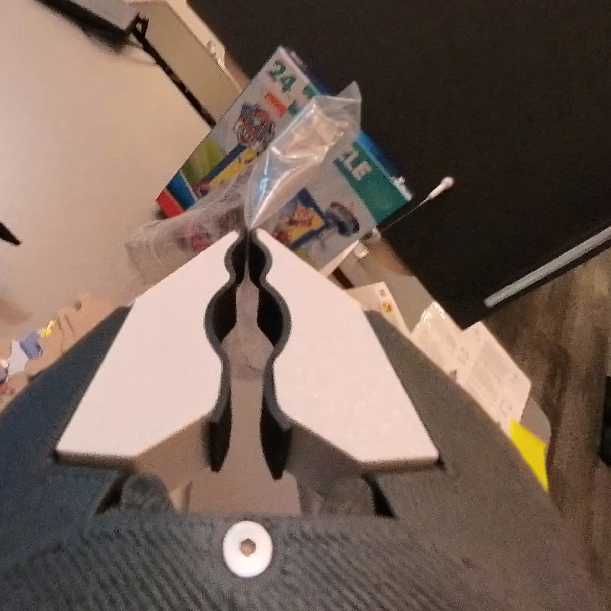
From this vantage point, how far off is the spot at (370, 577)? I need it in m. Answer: 0.052
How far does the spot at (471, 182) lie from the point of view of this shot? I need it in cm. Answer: 40.2
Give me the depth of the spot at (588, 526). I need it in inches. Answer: 75.6
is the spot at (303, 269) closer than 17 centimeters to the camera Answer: yes
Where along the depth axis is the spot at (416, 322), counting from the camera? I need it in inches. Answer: 25.7
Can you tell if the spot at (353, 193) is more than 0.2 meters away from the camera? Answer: yes
